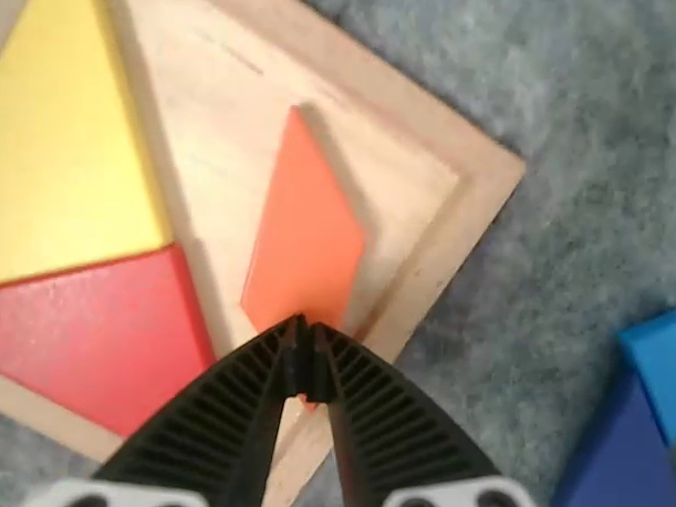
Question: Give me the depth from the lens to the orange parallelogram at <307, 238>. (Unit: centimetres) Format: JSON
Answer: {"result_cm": 12.3}

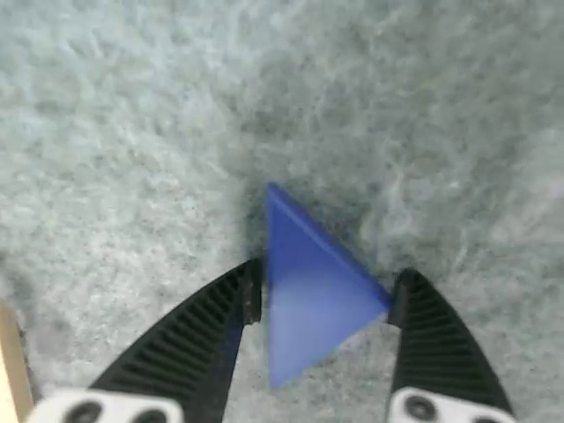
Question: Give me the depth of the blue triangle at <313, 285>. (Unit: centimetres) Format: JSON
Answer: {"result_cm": 11.4}

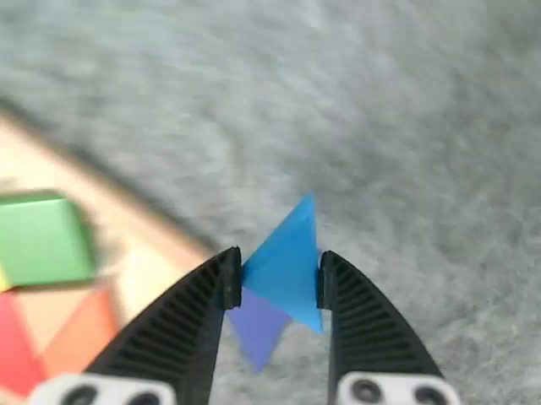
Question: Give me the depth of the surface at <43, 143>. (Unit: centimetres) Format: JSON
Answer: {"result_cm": 14.3}

